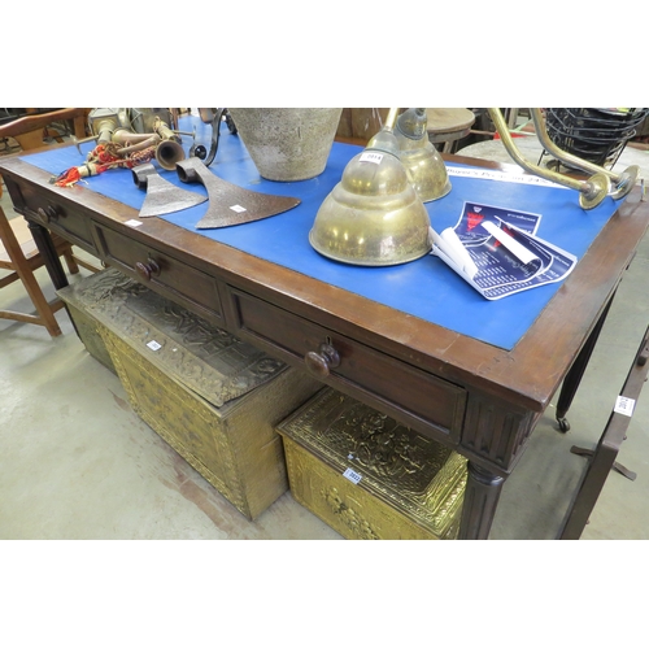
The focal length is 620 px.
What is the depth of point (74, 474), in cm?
237.5
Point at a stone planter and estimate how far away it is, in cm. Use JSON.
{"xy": [287, 139], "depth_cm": 188.1}
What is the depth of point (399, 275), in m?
1.484
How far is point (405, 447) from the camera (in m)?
1.890
